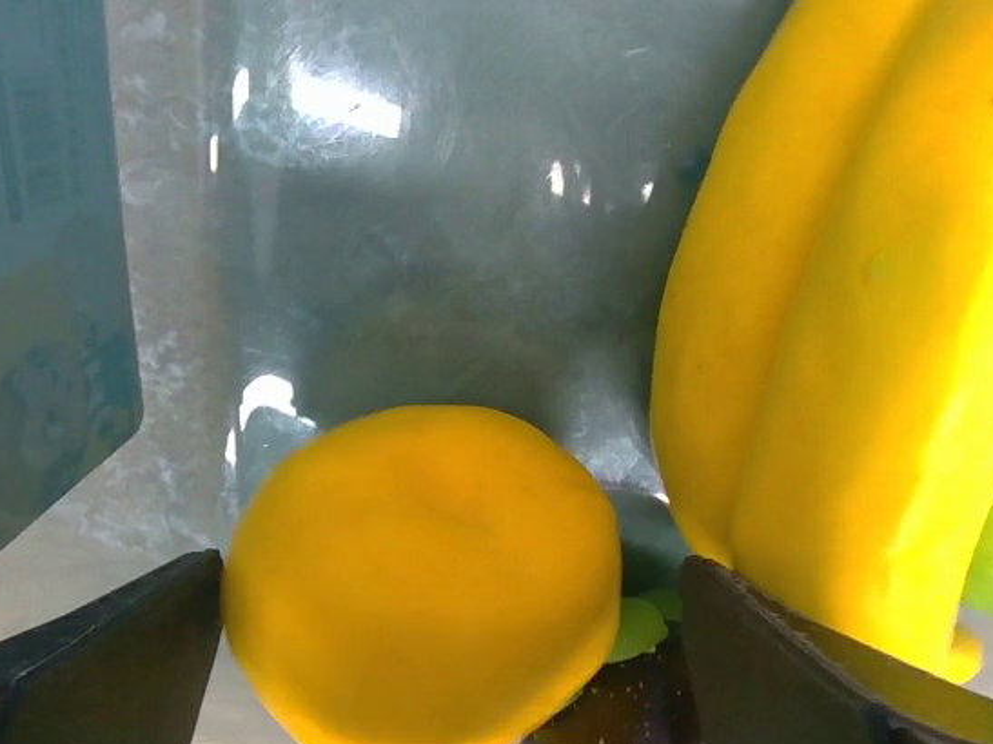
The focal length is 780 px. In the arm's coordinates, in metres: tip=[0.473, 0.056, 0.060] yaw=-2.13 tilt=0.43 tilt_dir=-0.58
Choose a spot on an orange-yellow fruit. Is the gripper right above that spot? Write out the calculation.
Orange-yellow fruit: at (422, 590)
Going straight down, the gripper lands at: (449, 570)
Gap right in the picture: about -0.004 m
Gap up in the picture: about 0.007 m (measured parallel to the ground, though from here the point appears below the landing spot)
Picture right, in the arm's axes = (cos(yaw), sin(yaw)) = (cos(-2.13), sin(-2.13)) = (-0.531, -0.848)
Picture up, in the arm's axes = (-sin(yaw), cos(yaw)) = (0.848, -0.531)
Move = gap right * picture right + gap up * picture up = -0.004 * (-0.531, -0.848) + 0.007 * (0.848, -0.531) = (0.008, 0.000) m
Target = tip + move = (0.473, 0.056) + (0.008, 0.000) = (0.481, 0.056) m
Length of the move = sqrt(0.008^2 + 0.000^2) = 0.008 m
Lined up (within 0.02 m)? 0.008 < 0.02, so yes
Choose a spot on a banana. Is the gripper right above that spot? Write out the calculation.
Banana: at (872, 273)
Going straight down, the gripper lands at: (449, 570)
Gap right in the picture: about 0.057 m
Gap up in the picture: about 0.062 m
Picture right, in the arm's axes = (cos(yaw), sin(yaw)) = (cos(-2.13), sin(-2.13)) = (-0.531, -0.848)
Picture up, in the arm's axes = (-sin(yaw), cos(yaw)) = (0.848, -0.531)
Move = gap right * picture right + gap up * picture up = 0.057 * (-0.531, -0.848) + 0.062 * (0.848, -0.531) = (0.022, -0.081) m
Target = tip + move = (0.473, 0.056) + (0.022, -0.081) = (0.495, -0.025) m
Length of the move = sqrt(0.022^2 + (-0.081)^2) = 0.084 m
Lined up (within 0.02 m)? 0.084 >= 0.02, so no
